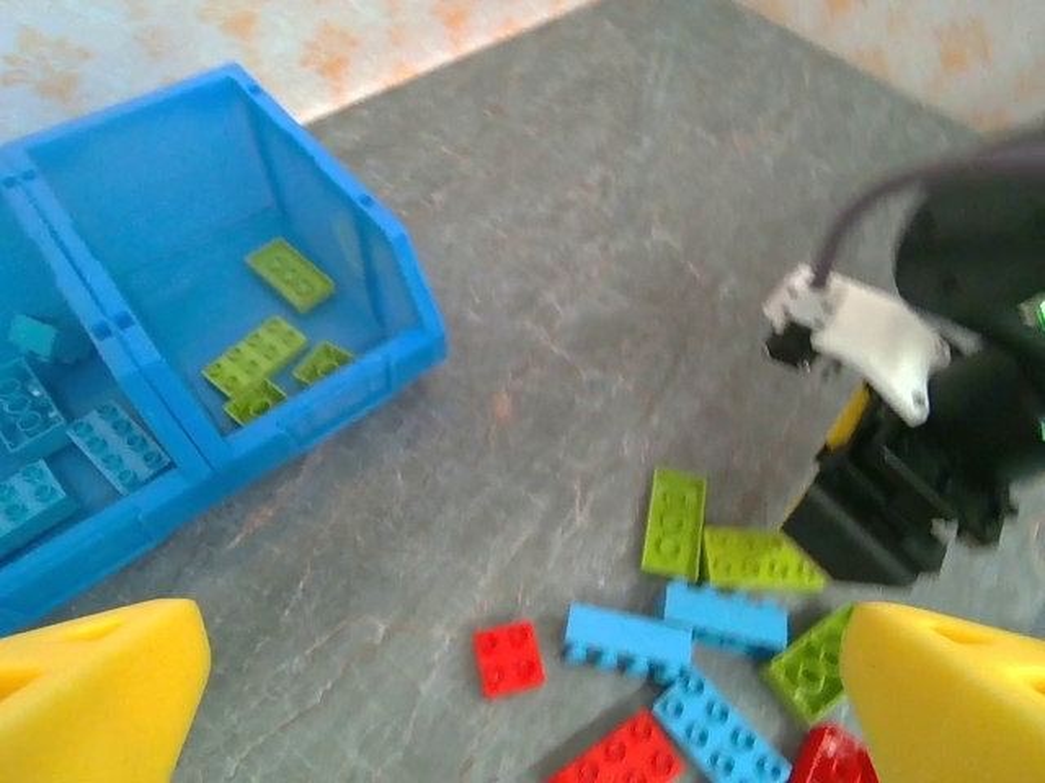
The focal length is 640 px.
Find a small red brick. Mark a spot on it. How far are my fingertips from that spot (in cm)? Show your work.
Where the fingertips would meet: at (522, 630), depth ≈ 9.4 cm
Small red brick: at (510, 658), depth ≈ 32.8 cm
Forward = object depth - fingertip depth = 32.8 - 9.4 = 23.4 cm
Right of the fingertips ≈ -0.3 cm
Down from the fingertips ≈ 10.1 cm
Straight-line distance = √(forward² + right² + down²) = √(23.4² + (-0.3)² + 10.1²) = 25.5 cm
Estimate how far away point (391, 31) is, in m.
0.606
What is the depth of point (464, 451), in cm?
41.0
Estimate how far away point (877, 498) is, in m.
0.266
